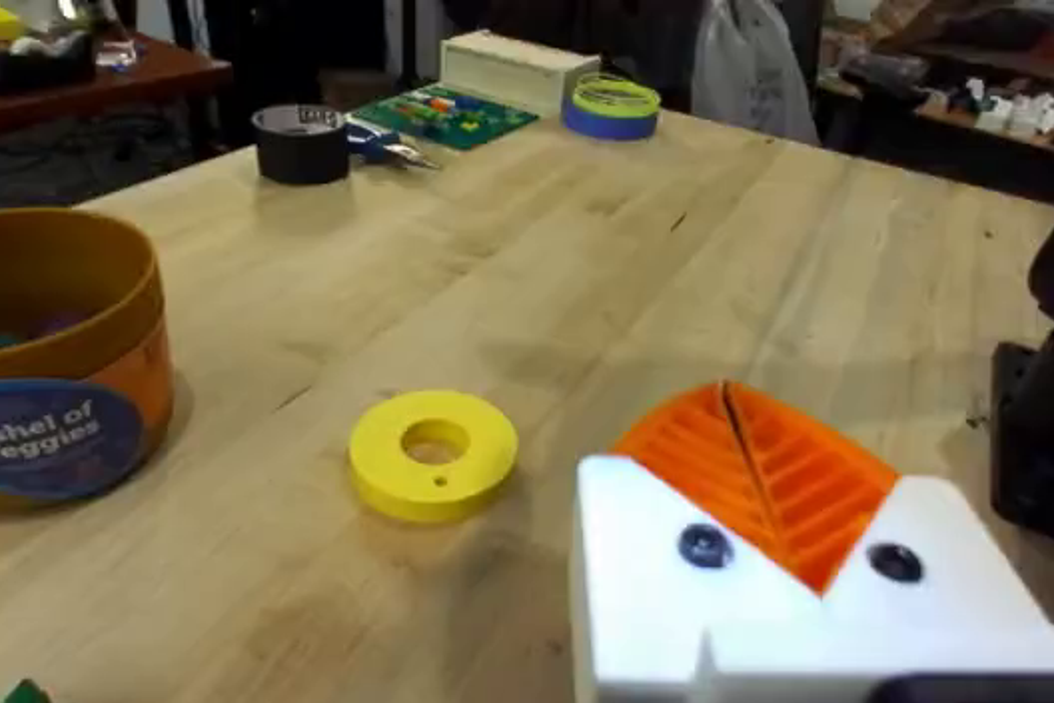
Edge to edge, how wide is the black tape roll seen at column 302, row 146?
7.7 cm
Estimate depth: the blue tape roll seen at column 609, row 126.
85.7 cm
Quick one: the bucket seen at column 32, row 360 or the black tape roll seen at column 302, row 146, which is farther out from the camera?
the black tape roll
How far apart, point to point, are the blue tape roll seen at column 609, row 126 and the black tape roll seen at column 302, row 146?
36.7 cm
